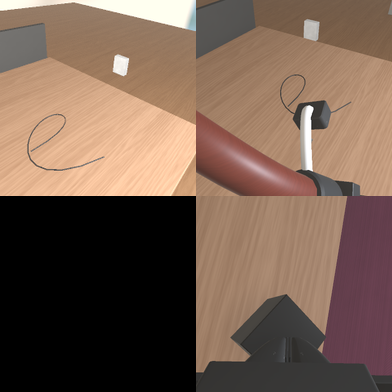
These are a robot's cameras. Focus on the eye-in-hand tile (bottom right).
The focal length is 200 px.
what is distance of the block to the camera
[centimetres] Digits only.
16.9
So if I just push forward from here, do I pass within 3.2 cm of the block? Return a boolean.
true
